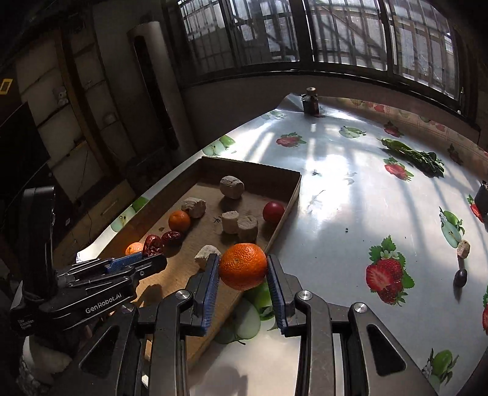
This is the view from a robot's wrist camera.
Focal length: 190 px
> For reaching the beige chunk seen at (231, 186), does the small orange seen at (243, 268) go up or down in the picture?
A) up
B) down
A
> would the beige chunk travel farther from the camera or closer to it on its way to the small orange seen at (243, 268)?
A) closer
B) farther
A
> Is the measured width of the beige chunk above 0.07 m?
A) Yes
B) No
B
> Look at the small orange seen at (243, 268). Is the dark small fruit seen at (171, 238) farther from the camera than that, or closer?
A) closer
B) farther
B
